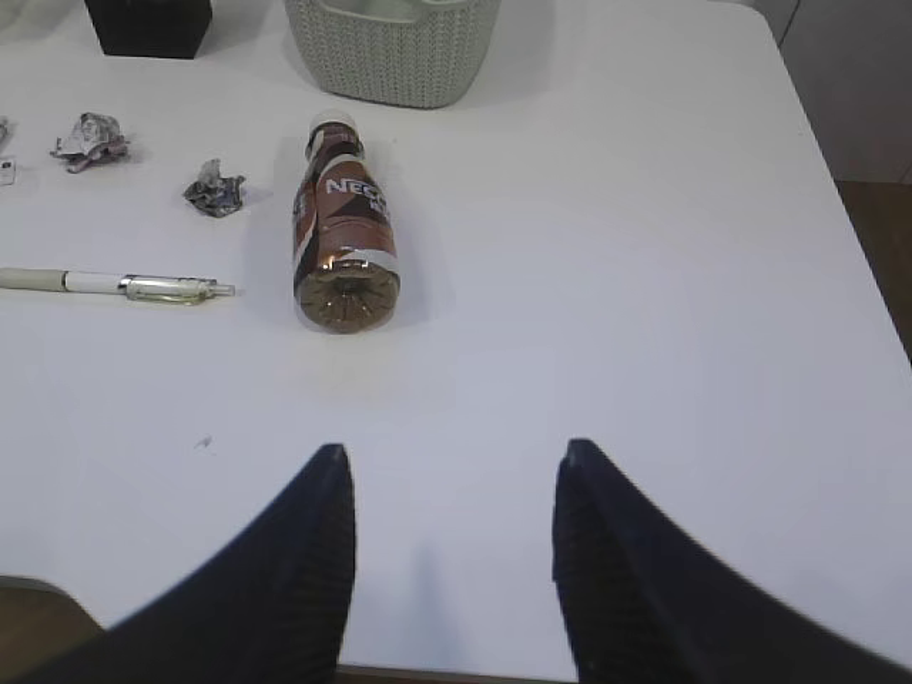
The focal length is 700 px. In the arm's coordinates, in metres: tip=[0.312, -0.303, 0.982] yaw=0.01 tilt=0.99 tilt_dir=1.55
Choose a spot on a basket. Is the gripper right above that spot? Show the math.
Basket: at (406, 53)
Spot straight below the gripper: (419, 639)
Gap right in the picture ≈ -0.013 m
Gap up in the picture ≈ 0.374 m
Picture right, in the arm's axes = (cos(yaw), sin(yaw)) = (cos(0.01), sin(0.01)) = (1.000, 0.010)
Picture up, in the arm's axes = (-sin(yaw), cos(yaw)) = (-0.010, 1.000)
Move = gap right × picture right + gap up × picture up = -0.013 × (1.000, 0.010) + 0.374 × (-0.010, 1.000) = (-0.017, 0.374) m
New position = tip + move = (0.312, -0.303) + (-0.017, 0.374) = (0.295, 0.071) m
Distance to move = √((-0.017)² + 0.374²) = 0.374 m
Lined up (within 0.02 m)? 0.374 ≥ 0.02, so no
